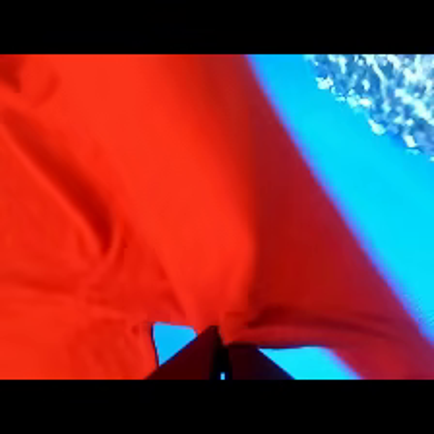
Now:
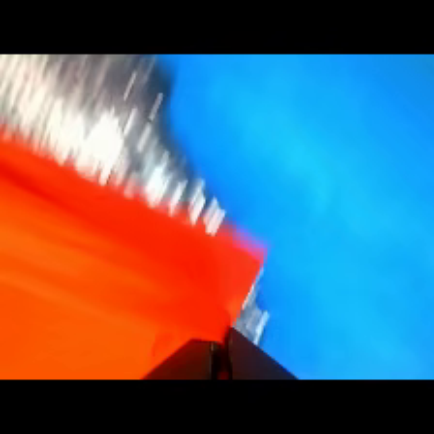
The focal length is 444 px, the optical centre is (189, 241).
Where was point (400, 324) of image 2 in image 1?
out of view
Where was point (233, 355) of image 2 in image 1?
on the gripper
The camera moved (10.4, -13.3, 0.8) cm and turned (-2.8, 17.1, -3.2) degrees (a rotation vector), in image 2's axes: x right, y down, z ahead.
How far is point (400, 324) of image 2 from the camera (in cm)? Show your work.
In image 1: out of view, so can't triangulate
Depth ≈ 28.7 cm
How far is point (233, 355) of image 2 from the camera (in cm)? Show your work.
In image 1: it moves with the camera, so can't triangulate
Depth ≈ 13.1 cm
